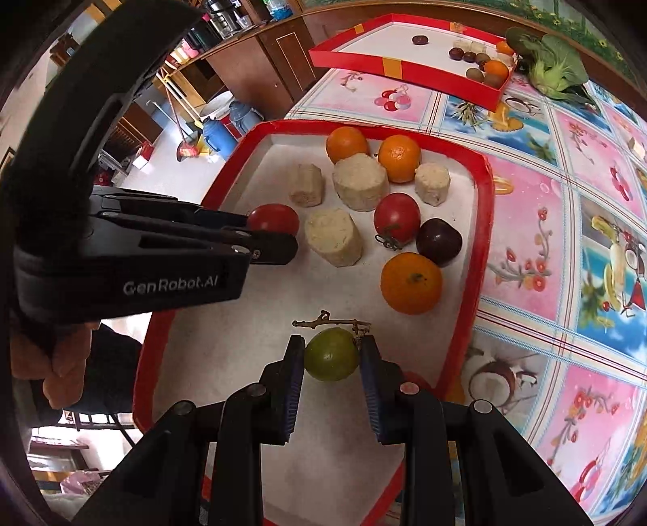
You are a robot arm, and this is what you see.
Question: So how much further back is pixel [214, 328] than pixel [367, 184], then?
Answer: By about 2.9 centimeters.

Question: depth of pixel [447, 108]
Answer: Approximately 19.4 centimeters.

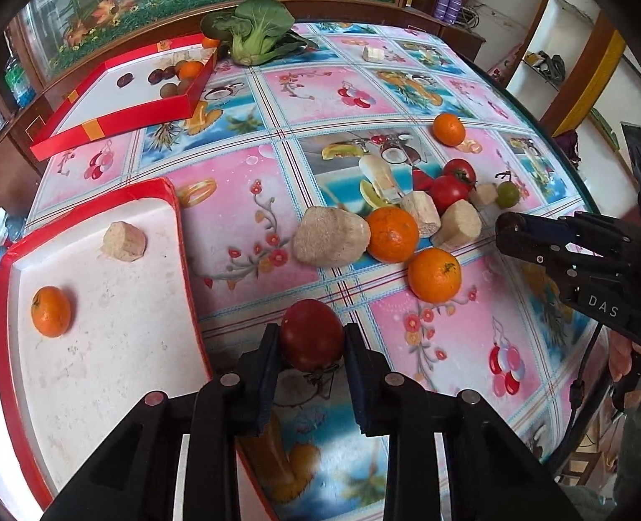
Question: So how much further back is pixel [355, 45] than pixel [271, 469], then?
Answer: By about 22.4 centimeters.

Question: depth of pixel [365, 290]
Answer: Approximately 15.9 centimeters.

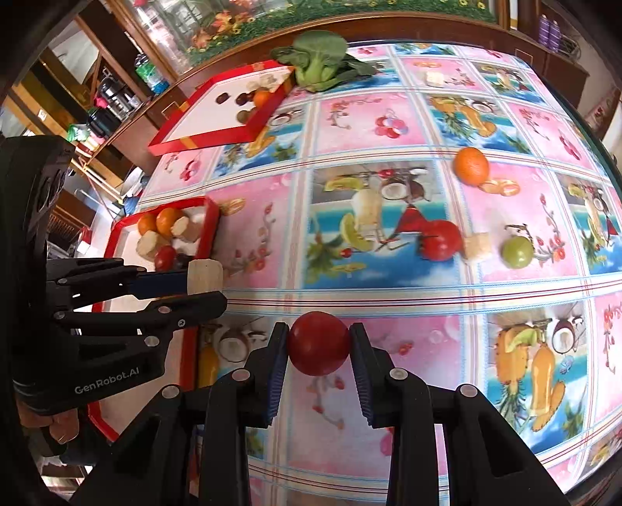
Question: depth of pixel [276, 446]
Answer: Approximately 14.9 centimeters.

